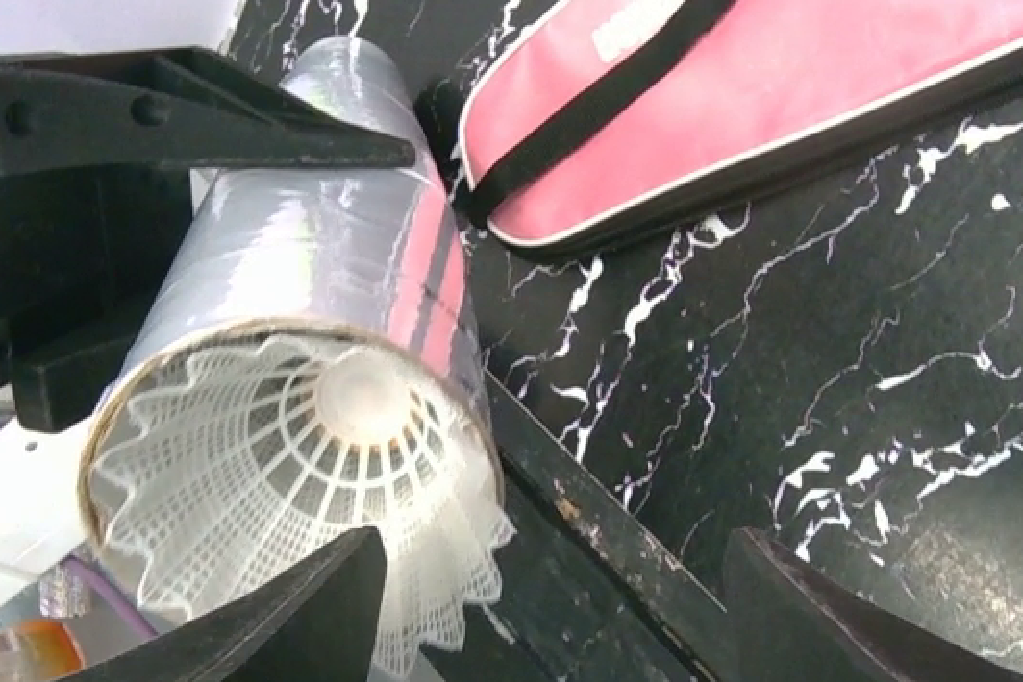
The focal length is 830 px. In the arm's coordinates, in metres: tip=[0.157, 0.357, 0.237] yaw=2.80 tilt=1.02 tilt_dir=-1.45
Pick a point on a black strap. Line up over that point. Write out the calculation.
Black strap: at (629, 79)
Going straight down, the gripper lands at: (884, 490)
Offset right in the picture: about -0.104 m
Offset up in the picture: about 0.182 m
Picture right, in the arm's axes = (cos(yaw), sin(yaw)) = (cos(2.80), sin(2.80)) = (-0.942, 0.335)
Picture up, in the arm's axes = (-sin(yaw), cos(yaw)) = (-0.335, -0.942)
Move = offset right * picture right + offset up * picture up = -0.104 * (-0.942, 0.335) + 0.182 * (-0.335, -0.942) = (0.037, -0.206) m
Target = tip + move = (0.157, 0.357) + (0.037, -0.206) = (0.194, 0.151) m
Distance to move = sqrt(0.037^2 + (-0.206)^2) = 0.209 m
Lined up before moving (within 0.02 m)? 0.209 >= 0.02, so no
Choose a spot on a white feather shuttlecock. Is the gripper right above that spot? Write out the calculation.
White feather shuttlecock: at (291, 438)
Going straight down, the gripper lands at: (884, 490)
Offset right in the picture: about -0.050 m
Offset up in the picture: about 0.021 m
Picture right, in the arm's axes = (cos(yaw), sin(yaw)) = (cos(2.80), sin(2.80)) = (-0.942, 0.335)
Picture up, in the arm's axes = (-sin(yaw), cos(yaw)) = (-0.335, -0.942)
Move = offset right * picture right + offset up * picture up = -0.050 * (-0.942, 0.335) + 0.021 * (-0.335, -0.942) = (0.040, -0.037) m
Target = tip + move = (0.157, 0.357) + (0.040, -0.037) = (0.197, 0.320) m
Distance to move = sqrt(0.040^2 + (-0.037)^2) = 0.054 m
Lined up (within 0.02 m)? 0.054 >= 0.02, so no
